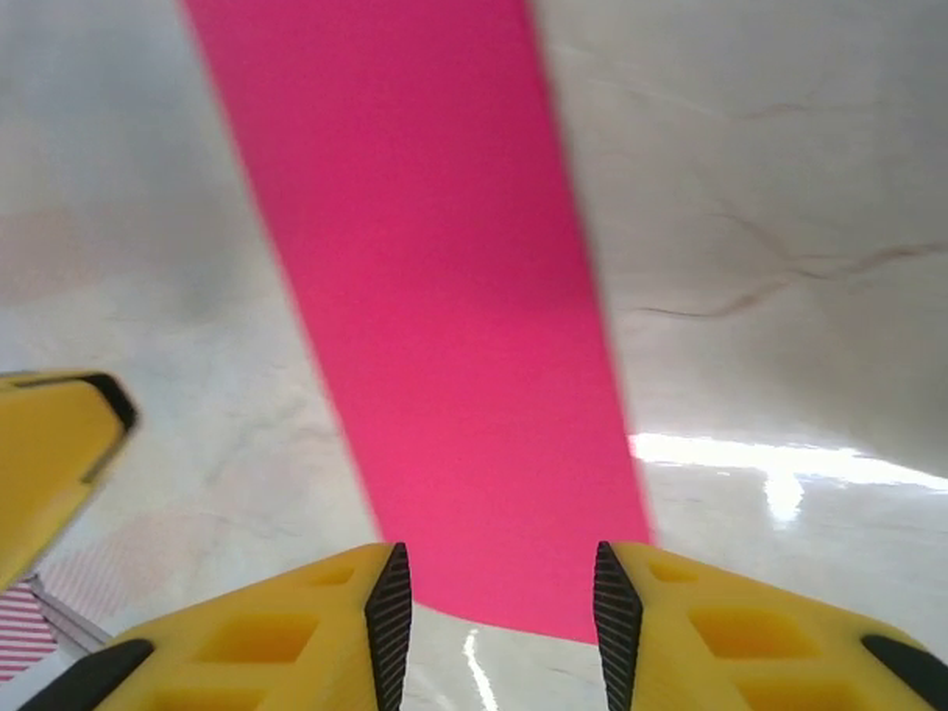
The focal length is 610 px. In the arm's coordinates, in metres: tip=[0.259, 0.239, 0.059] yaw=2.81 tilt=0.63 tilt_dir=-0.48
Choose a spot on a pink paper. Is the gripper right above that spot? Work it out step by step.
Pink paper: pixel (382, 89)
Spot straight below the gripper: (635, 437)
Offset right in the picture: about -0.064 m
Offset up in the picture: about 0.070 m
Picture right, in the arm's axes = (cos(yaw), sin(yaw)) = (cos(2.81), sin(2.81)) = (-0.946, 0.326)
Picture up, in the arm's axes = (-sin(yaw), cos(yaw)) = (-0.326, -0.946)
Move = offset right * picture right + offset up * picture up = -0.064 * (-0.946, 0.326) + 0.070 * (-0.326, -0.946) = (0.038, -0.087) m
Goal = tip + move = (0.259, 0.239) + (0.038, -0.087) = (0.297, 0.152) m
Length of the move = sqrt(0.038^2 + (-0.087)^2) = 0.095 m
Lined up (within 0.02 m)? 0.095 >= 0.02, so no
